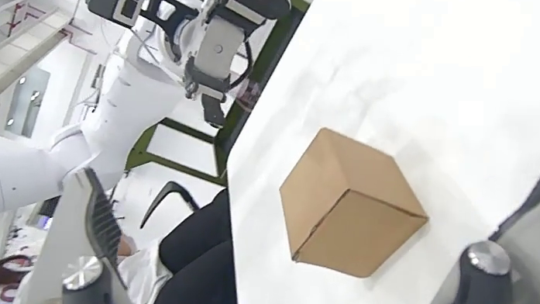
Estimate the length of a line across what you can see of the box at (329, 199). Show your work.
Actual span ≈ 11.3 cm
Edge pixels: (291, 173), (399, 248)
Apparent span = sqrt((399 - 291)^2 + (248 - 173)^2) = 131 px
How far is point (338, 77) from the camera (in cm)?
49.6
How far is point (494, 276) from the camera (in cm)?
7.4
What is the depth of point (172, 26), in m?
0.41
